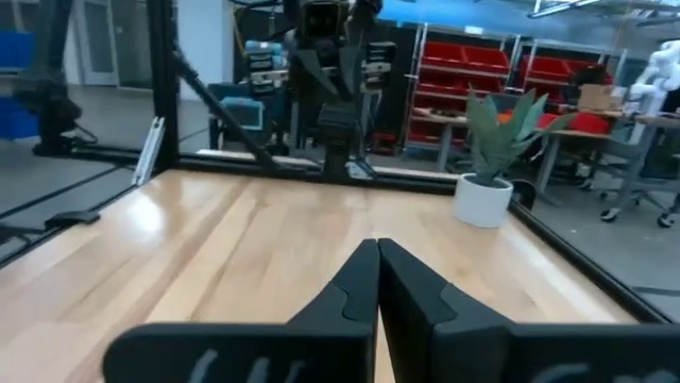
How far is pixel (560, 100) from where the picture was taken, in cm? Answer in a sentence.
Pixel (560, 100) has a depth from the camera of 382.7 cm.
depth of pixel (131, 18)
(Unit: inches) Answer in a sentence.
The z-distance from the camera to pixel (131, 18) is 188.1 in.
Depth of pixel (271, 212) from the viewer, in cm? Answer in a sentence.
The z-distance from the camera to pixel (271, 212) is 57.3 cm.
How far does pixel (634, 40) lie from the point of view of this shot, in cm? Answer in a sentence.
The camera is separated from pixel (634, 40) by 428.8 cm.
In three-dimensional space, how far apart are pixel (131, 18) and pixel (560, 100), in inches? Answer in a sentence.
As the crow flies, pixel (131, 18) to pixel (560, 100) is 223.6 in.
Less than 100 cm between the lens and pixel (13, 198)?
no
